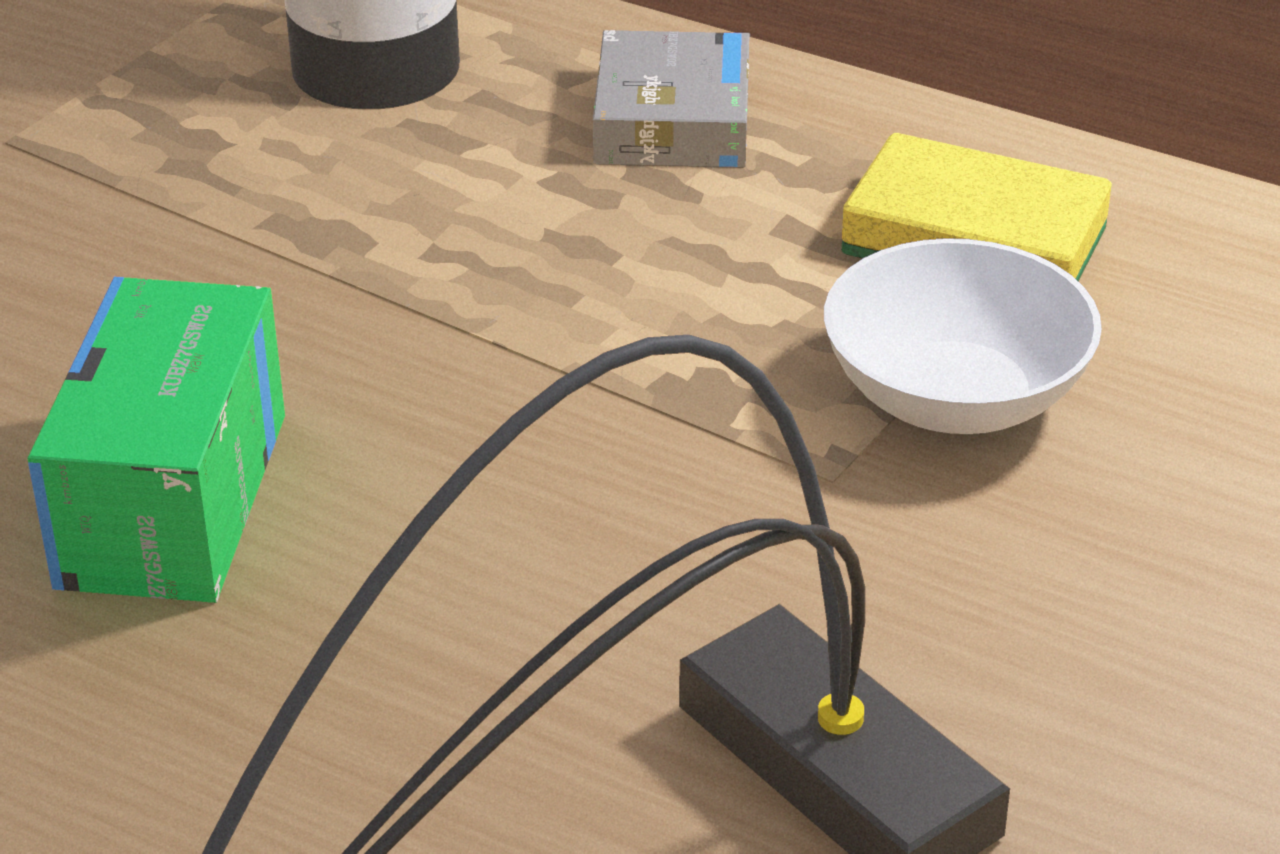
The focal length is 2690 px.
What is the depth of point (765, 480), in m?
1.143
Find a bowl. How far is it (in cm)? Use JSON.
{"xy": [961, 333], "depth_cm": 121.0}
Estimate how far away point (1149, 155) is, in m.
1.339
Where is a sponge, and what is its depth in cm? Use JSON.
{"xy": [974, 203], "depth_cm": 125.5}
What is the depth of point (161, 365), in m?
1.092
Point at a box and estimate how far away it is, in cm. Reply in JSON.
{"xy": [671, 99], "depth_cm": 132.8}
